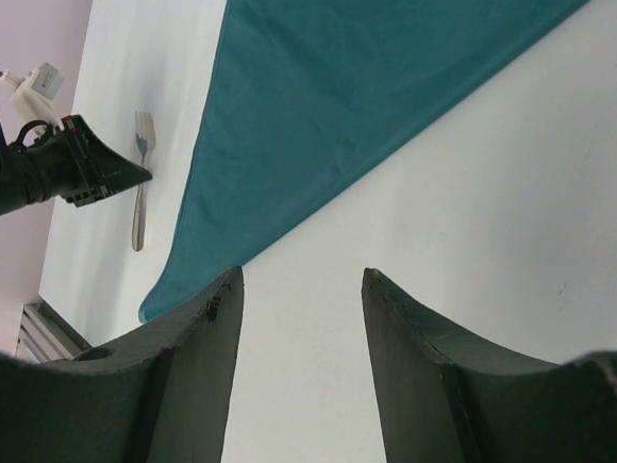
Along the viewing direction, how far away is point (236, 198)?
It's roughly 45.4 cm from the lens.

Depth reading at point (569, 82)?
Point (569, 82) sits about 26.3 cm away.

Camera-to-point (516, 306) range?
Point (516, 306) sits about 27.5 cm away.

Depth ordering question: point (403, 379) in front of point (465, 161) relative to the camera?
yes

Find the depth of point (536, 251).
The camera is 27.0 cm from point (536, 251).

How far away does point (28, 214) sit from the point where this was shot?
Roughly 76.8 cm.

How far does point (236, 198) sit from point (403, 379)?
That's roughly 38.5 cm.

